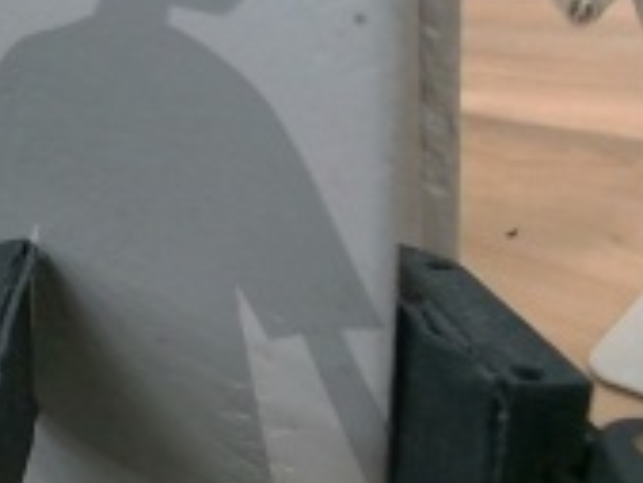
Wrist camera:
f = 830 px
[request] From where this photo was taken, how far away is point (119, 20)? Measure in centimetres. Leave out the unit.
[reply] 8.7
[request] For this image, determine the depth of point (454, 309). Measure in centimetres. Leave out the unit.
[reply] 8.6
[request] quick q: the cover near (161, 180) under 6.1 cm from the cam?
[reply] No.
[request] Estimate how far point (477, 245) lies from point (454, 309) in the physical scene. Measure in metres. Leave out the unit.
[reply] 0.223
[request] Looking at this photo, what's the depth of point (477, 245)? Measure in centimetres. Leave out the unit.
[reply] 30.5
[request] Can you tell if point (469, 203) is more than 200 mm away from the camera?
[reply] Yes.
